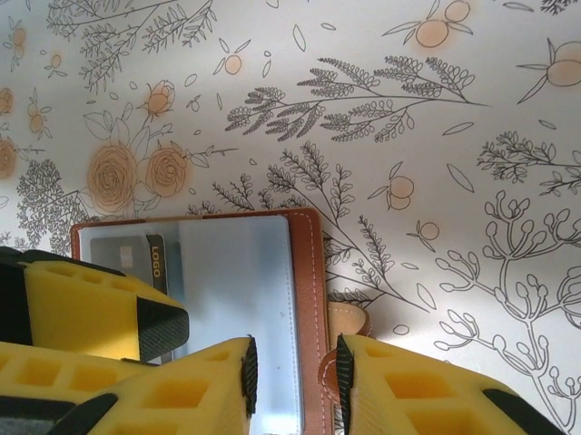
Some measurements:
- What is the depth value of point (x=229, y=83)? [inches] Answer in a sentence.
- The distance from the camera to point (x=229, y=83) is 6.8in.
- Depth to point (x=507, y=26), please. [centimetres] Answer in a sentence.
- The distance between the lens and point (x=507, y=26) is 12.6cm.
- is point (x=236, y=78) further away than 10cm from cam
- yep
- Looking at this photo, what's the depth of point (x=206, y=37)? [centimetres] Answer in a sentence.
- From the lens, point (x=206, y=37) is about 17.6cm away.
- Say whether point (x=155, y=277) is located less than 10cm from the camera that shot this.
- nope
